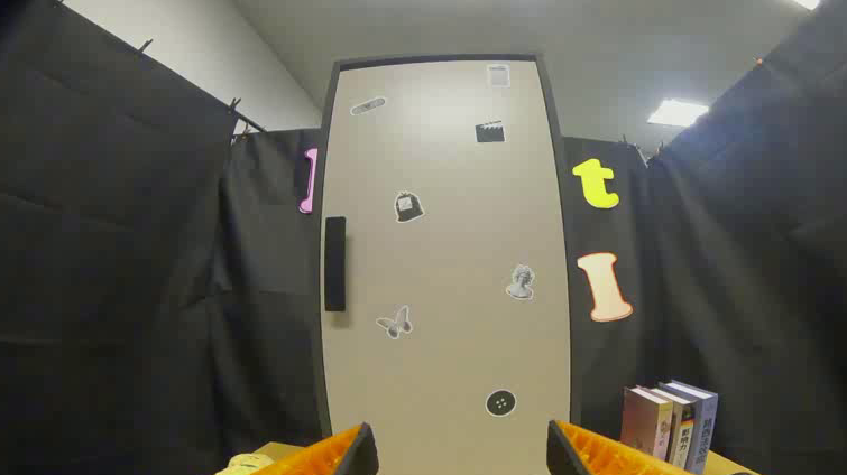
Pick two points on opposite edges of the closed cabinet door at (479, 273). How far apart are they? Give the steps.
Actual span ~ 32.9 cm
Edges: (324, 275), (568, 273)
Span in the image = sqrt((568 - 324)**2 + (275 - 273)**2) = 244 px
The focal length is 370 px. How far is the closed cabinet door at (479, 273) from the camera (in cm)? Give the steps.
Depth = focal length * actual span / span in the image = 370 * 32.9 / 244 = 49.9 cm
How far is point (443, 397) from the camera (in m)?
0.470
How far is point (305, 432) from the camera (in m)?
1.022
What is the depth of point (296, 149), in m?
1.274
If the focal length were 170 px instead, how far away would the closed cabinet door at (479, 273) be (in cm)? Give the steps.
Depth = focal length * actual span / span in the image = 170 * 32.9 / 244 = 22.9 cm
